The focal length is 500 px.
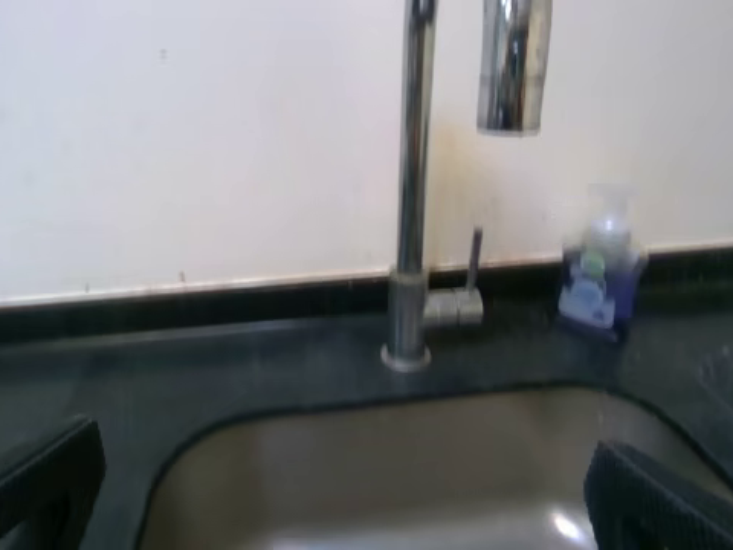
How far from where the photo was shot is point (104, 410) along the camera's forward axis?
0.436 m

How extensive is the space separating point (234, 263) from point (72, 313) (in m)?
0.176

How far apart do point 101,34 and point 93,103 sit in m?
0.059

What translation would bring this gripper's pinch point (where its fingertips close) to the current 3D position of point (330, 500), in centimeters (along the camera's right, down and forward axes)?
(-3.2, 18.9, 39.6)

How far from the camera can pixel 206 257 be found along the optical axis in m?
0.523

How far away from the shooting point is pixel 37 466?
0.249ft

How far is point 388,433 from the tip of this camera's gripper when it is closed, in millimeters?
394

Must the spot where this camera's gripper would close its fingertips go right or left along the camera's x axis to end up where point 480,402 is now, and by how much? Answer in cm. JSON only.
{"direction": "right", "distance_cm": 11.2}

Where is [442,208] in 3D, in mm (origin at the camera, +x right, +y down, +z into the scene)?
(82, -73, 552)

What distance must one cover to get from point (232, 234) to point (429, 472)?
1.034 feet

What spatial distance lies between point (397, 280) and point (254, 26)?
0.854 ft

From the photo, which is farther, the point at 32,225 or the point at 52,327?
the point at 52,327

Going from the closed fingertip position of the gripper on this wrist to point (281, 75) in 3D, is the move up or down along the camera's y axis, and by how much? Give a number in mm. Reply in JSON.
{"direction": "up", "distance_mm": 221}

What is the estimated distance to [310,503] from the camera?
0.490 m

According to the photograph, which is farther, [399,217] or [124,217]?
[124,217]

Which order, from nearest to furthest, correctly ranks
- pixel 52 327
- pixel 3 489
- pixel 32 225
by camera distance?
1. pixel 3 489
2. pixel 32 225
3. pixel 52 327

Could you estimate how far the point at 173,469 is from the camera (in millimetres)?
385

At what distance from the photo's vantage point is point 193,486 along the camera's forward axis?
40.8 cm

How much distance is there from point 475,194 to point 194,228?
30.2cm

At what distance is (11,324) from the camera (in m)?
0.499

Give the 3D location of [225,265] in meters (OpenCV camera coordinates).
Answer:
(-0.152, -0.011, 0.530)

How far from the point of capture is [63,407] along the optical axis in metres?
0.439

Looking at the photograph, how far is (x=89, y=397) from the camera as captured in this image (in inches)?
17.69

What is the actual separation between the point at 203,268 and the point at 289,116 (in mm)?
182

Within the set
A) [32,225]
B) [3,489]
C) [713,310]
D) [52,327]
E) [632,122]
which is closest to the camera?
[3,489]

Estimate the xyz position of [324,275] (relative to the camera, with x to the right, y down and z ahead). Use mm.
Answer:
(-47, 1, 554)
